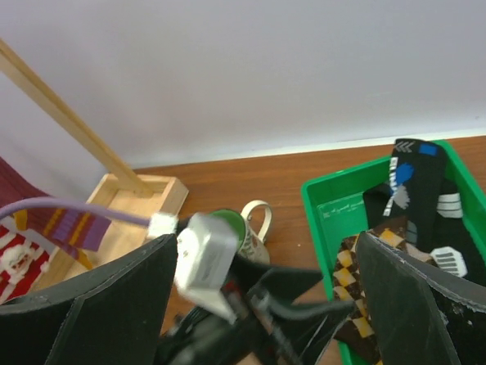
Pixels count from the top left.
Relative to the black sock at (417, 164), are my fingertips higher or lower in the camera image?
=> lower
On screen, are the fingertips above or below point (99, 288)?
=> above
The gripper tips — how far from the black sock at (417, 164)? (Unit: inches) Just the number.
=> 16.3
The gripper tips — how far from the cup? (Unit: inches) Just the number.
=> 13.5
